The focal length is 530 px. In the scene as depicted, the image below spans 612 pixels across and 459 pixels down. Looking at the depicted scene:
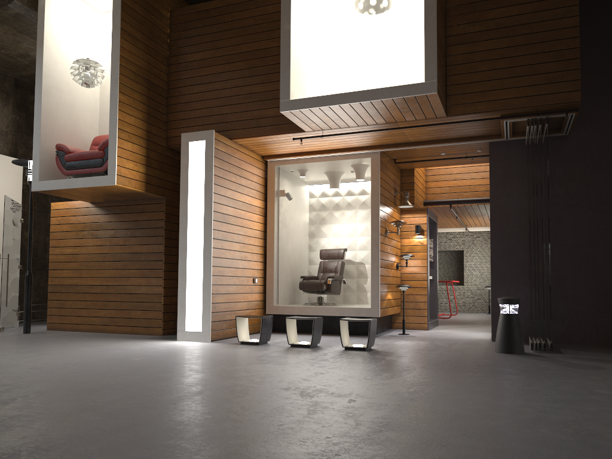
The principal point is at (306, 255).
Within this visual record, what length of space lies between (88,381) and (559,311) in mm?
6363

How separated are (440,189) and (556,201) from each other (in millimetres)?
3709

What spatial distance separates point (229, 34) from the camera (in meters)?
8.30

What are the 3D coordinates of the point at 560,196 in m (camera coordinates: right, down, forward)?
(3.72, -0.87, 7.73)

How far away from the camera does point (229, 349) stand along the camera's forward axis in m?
6.74

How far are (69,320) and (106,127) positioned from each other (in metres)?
3.40

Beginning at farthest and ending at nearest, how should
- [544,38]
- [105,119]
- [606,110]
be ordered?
[105,119] > [606,110] > [544,38]

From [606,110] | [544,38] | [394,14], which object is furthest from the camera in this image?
[394,14]

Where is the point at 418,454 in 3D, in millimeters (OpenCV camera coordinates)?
(543, 961, 2563)

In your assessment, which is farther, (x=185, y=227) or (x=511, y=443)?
(x=185, y=227)

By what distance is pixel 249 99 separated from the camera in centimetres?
811

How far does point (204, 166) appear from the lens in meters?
7.77

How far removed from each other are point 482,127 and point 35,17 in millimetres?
7223

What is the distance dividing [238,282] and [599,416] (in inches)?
230

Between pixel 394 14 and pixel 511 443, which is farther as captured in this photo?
pixel 394 14

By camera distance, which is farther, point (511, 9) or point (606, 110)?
point (606, 110)

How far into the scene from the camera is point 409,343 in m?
7.61

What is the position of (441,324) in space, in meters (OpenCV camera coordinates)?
(2.92, 1.48, 11.40)

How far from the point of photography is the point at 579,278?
7588 millimetres

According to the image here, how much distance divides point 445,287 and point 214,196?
1151cm

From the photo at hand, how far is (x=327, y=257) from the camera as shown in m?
10.2

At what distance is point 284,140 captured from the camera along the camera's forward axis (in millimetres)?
8223

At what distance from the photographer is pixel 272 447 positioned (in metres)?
2.66
